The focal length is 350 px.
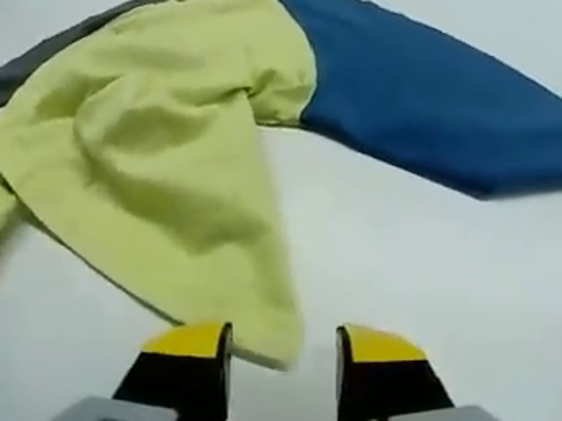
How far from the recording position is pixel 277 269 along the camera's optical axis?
0.499ft

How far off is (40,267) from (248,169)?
0.14 m

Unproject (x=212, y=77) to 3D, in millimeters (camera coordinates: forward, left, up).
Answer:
(201, 43, 82)

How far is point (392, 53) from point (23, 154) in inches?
11.42

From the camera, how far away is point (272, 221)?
0.529 feet

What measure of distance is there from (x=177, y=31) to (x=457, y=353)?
0.31 m

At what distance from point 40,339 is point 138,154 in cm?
12.4

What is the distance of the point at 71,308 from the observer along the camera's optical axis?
159 millimetres

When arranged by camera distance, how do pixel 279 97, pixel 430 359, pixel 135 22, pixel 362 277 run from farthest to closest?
pixel 135 22
pixel 279 97
pixel 362 277
pixel 430 359

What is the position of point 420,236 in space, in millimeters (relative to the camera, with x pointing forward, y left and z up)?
(153, -65, -14)

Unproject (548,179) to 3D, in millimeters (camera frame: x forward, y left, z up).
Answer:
(151, -149, 12)

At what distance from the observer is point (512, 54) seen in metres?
0.20

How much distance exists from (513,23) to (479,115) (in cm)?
14.8

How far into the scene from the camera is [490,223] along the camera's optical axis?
0.490ft

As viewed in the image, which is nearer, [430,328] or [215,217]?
[430,328]

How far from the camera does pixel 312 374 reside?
131 millimetres

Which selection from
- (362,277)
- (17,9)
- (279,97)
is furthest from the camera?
(17,9)

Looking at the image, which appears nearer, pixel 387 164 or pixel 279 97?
pixel 387 164

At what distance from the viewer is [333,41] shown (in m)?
0.23

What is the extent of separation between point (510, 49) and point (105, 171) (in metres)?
0.30

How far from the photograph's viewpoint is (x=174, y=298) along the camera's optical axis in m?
0.15

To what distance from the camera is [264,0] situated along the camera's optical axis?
10.70 inches

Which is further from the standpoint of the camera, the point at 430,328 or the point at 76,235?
the point at 76,235
